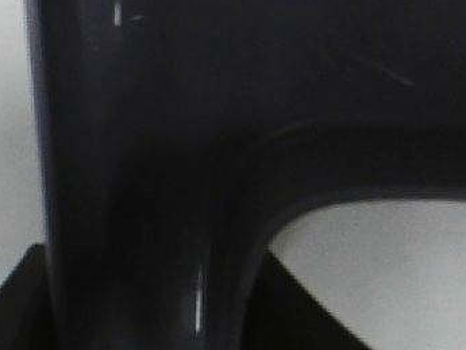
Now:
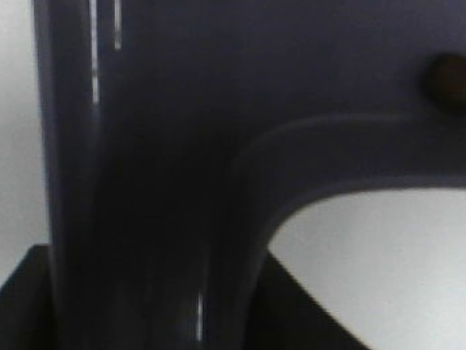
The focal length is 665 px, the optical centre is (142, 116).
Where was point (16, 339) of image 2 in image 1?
on the gripper
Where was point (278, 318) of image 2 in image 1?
on the gripper
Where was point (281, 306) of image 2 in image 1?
on the gripper
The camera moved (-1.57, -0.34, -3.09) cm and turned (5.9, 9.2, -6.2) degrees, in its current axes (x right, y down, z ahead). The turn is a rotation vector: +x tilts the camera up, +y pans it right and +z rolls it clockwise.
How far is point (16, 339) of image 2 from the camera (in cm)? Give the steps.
Same point in image 1: it moves with the camera, so can't triangulate
Depth ≈ 8.6 cm
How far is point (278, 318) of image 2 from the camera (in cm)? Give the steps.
Same point in image 1: it moves with the camera, so can't triangulate
Depth ≈ 9.4 cm
